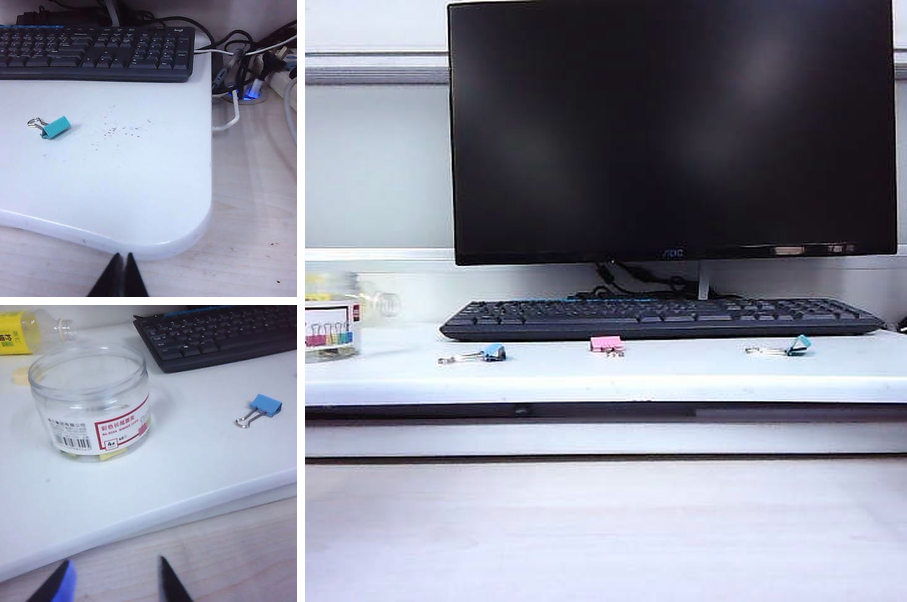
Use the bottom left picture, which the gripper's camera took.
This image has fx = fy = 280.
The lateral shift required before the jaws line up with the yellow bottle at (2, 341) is 20.6 cm to the left.
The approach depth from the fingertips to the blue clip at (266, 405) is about 20.0 cm.
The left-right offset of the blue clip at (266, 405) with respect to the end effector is 12.7 cm to the right.
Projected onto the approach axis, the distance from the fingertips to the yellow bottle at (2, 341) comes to 38.6 cm.
